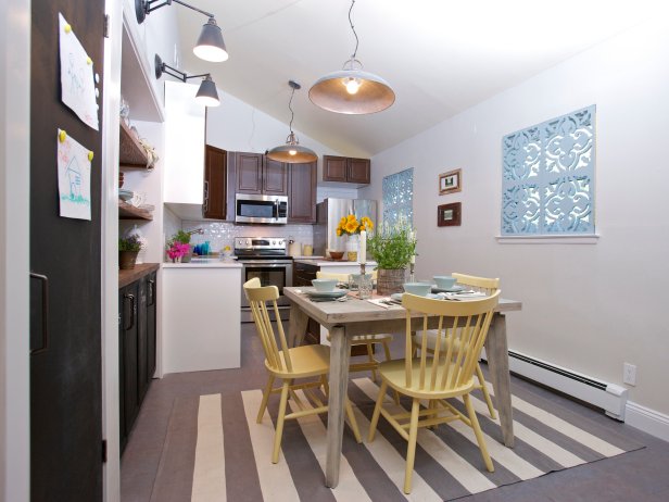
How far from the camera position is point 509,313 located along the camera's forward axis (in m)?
2.98

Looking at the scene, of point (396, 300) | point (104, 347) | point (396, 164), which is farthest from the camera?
point (396, 164)

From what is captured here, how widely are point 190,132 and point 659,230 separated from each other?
10.9ft

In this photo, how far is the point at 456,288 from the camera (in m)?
2.02

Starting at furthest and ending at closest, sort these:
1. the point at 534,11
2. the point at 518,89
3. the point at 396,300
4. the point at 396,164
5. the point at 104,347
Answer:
the point at 396,164, the point at 518,89, the point at 534,11, the point at 396,300, the point at 104,347

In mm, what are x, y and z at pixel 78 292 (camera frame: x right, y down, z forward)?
(-729, 119, 991)

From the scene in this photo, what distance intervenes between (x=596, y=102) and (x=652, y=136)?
44cm

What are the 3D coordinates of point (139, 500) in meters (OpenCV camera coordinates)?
(-0.80, 1.02, 1.43)

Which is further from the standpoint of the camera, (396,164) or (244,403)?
(396,164)

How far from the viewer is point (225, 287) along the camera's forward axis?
2.95 meters

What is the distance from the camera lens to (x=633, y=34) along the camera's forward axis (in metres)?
2.11

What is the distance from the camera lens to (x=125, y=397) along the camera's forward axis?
167 centimetres

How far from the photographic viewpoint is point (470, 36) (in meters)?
2.57

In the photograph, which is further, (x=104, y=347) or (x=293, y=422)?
(x=293, y=422)

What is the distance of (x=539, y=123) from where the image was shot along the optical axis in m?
2.71

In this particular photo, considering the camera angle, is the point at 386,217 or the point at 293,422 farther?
the point at 386,217

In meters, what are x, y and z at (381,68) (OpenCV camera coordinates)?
(0.44, -1.71, 3.27)

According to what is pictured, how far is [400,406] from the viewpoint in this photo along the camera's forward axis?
7.33 ft

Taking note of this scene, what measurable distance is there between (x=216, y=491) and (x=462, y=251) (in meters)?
2.88

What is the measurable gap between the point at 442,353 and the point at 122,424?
1726 mm

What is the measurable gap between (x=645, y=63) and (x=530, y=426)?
2.25 m

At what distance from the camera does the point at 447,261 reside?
3.71 m

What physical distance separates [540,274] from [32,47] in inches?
120
